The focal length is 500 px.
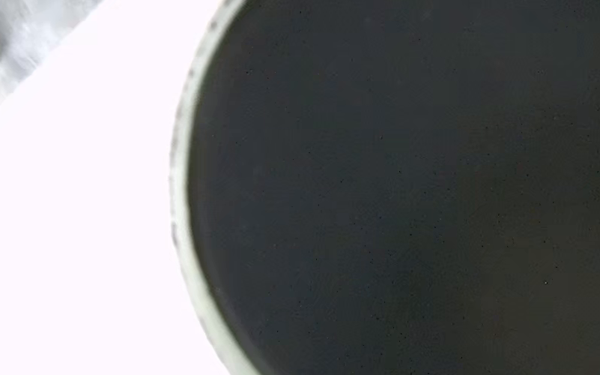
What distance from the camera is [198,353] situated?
0.20 m

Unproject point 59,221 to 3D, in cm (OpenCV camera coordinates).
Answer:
(-9.1, 1.4, 22.5)

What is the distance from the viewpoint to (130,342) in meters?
0.21

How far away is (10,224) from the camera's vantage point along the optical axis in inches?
9.26

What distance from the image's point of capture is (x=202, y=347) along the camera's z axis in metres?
0.20

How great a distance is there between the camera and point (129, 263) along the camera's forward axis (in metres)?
0.21

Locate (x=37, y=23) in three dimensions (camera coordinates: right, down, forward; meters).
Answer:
(-0.098, -0.058, 0.230)

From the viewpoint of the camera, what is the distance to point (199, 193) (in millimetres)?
86

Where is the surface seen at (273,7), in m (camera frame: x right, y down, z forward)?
(-0.003, -0.025, 0.082)

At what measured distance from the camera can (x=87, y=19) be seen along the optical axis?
22.0 centimetres

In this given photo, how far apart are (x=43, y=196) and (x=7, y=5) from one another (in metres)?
0.07

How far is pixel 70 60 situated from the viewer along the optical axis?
0.698 ft

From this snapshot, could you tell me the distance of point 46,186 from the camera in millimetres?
227

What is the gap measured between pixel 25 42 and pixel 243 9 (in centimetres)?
18.0
